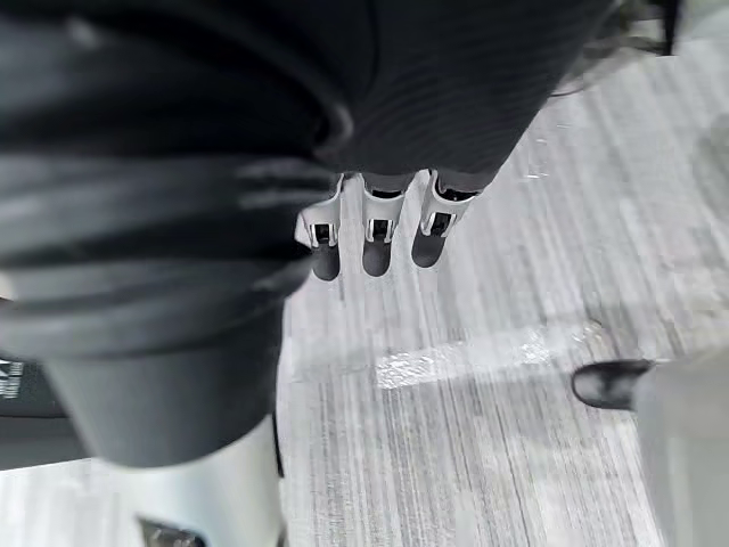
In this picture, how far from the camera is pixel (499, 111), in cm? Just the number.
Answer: 7
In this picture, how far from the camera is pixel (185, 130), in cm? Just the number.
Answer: 4
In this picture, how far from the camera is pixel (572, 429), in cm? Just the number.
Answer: 51
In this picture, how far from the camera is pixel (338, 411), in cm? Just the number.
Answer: 63
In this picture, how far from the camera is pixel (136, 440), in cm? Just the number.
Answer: 6
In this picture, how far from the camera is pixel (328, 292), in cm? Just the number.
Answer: 69
